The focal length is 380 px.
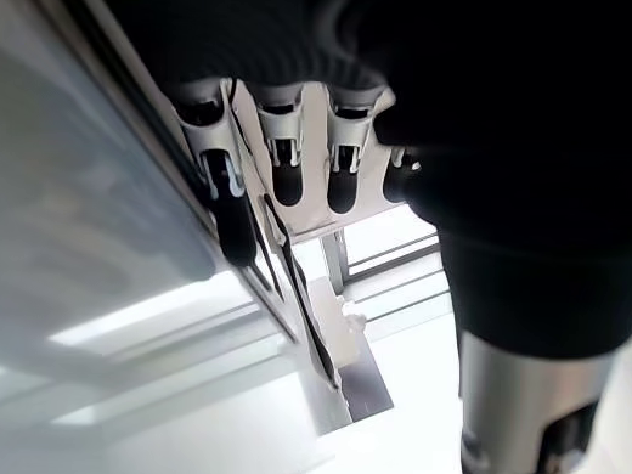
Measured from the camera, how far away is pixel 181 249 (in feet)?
0.415

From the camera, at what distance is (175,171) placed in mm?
121

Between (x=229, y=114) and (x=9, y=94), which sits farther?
(x=229, y=114)

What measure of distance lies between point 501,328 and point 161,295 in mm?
96

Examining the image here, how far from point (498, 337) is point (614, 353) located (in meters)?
0.021

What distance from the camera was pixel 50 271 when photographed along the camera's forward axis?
0.080m

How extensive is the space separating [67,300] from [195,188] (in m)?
0.055

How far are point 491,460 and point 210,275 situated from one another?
4.36 inches

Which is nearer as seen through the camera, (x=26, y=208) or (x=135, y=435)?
(x=26, y=208)

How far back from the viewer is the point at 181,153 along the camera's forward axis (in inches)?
4.85

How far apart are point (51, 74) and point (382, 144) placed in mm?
65

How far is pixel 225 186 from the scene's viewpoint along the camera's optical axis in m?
0.134

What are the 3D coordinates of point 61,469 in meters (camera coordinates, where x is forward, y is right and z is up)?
(0.083, -0.057, -0.052)

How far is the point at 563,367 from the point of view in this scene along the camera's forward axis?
64 mm

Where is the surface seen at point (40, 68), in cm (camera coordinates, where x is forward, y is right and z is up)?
(7.7, -5.1, 3.1)

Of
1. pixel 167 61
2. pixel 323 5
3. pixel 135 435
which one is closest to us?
pixel 323 5

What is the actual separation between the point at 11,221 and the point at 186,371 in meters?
0.083

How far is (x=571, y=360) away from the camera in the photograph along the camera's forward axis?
0.063m

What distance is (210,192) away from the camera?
0.134m

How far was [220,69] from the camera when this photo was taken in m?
0.088

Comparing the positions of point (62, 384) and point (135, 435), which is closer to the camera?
point (62, 384)

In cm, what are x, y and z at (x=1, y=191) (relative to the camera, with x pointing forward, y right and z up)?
(7.0, -5.5, 0.8)

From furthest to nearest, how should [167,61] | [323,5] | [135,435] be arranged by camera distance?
[135,435]
[167,61]
[323,5]
